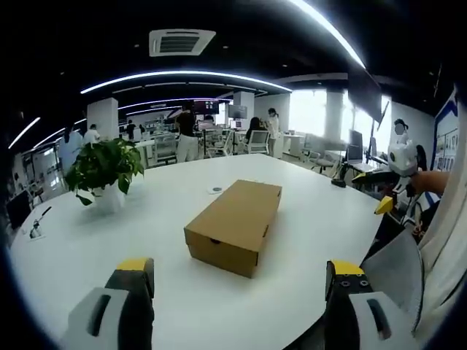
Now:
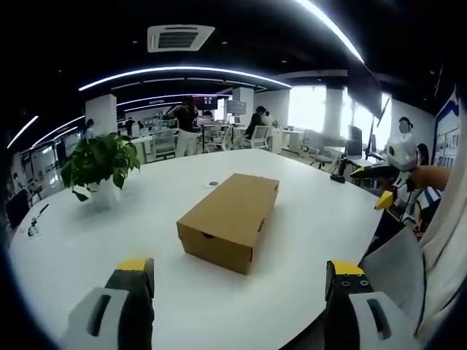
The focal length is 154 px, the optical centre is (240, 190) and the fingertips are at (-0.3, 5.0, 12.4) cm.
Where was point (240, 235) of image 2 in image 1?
[246, 241]
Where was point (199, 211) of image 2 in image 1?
[205, 217]
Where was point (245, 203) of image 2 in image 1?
[250, 210]
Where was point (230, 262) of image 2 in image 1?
[235, 266]
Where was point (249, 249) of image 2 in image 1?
[254, 253]
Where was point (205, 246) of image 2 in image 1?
[211, 251]
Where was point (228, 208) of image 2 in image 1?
[234, 214]
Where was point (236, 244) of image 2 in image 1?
[242, 249]
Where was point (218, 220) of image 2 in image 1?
[224, 226]
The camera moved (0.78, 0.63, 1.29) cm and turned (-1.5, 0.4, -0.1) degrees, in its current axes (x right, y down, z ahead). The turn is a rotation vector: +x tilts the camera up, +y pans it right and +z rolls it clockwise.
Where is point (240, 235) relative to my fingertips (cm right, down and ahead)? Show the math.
In image 1: (246, 241)
Lens distortion: small
Without the rotation = (246, 241) rotated by (1.5, -0.4, 0.1) degrees = (245, 237)
Parallax in x = 245 - 240 = 5 px, too small to triangulate
Estimated depth ≈ 25.9 cm
Right of the camera ≈ -0.1 cm
Down from the camera ≈ 7.8 cm
Offset = (right, down, depth) - fingertips = (-0.1, 7.8, 25.9) - (-0.3, 5.0, 12.4) = (0.2, 2.8, 13.5) cm
Between the fingers? no
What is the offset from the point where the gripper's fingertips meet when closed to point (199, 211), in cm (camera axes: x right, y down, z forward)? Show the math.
In image 1: (205, 217)
Lens distortion: small
Without the rotation = (205, 217) rotated by (1.5, -0.4, 0.1) degrees = (204, 213)
Parallax in x = 204 - 199 = 5 px, too small to triangulate
Estimated depth ≈ 31.9 cm
Right of the camera ≈ -8.8 cm
Down from the camera ≈ 4.4 cm
Offset = (right, down, depth) - fingertips = (-8.8, 4.4, 31.9) - (-0.3, 5.0, 12.4) = (-8.5, -0.6, 19.5) cm
Between the fingers? no
